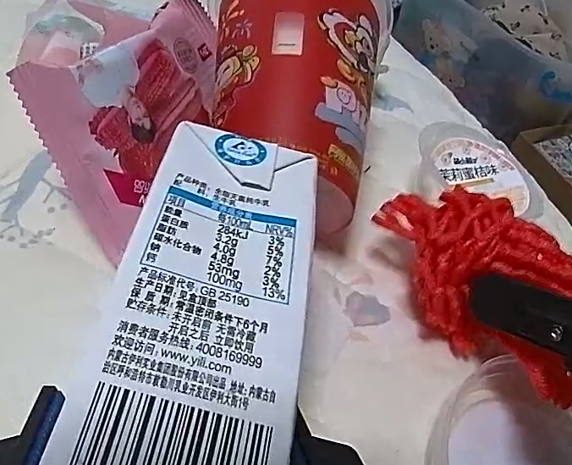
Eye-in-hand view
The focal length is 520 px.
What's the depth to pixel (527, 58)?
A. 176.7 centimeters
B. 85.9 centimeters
B.
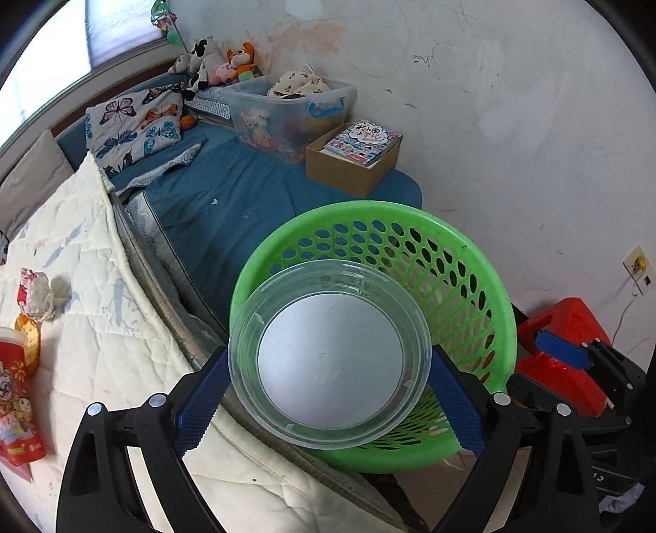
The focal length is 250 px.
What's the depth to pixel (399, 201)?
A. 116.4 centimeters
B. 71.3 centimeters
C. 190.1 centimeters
B.
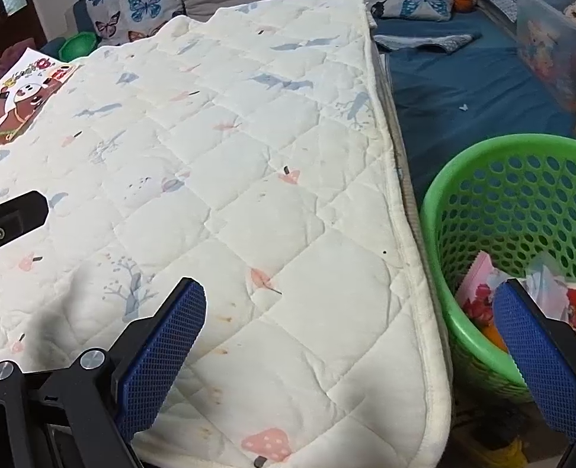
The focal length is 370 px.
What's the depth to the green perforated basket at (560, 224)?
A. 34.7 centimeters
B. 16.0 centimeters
A.
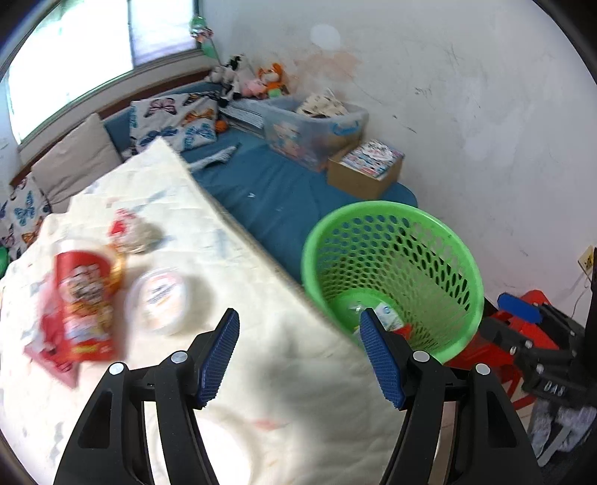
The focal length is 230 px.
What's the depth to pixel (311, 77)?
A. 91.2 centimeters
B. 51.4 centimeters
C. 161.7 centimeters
A.
